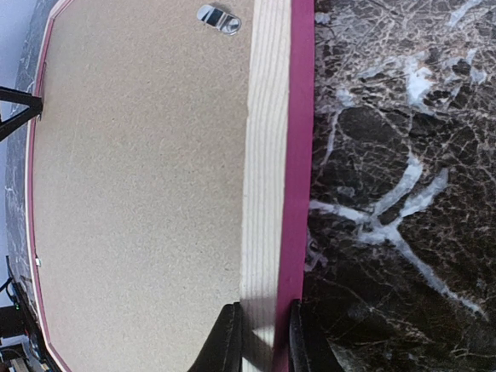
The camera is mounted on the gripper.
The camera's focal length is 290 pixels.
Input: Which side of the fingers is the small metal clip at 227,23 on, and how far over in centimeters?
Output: 1.6 left
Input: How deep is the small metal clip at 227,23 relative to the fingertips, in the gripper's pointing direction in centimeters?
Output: 6.3
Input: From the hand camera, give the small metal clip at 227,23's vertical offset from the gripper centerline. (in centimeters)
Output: 9.4 up
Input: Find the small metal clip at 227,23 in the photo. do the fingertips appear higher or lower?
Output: lower
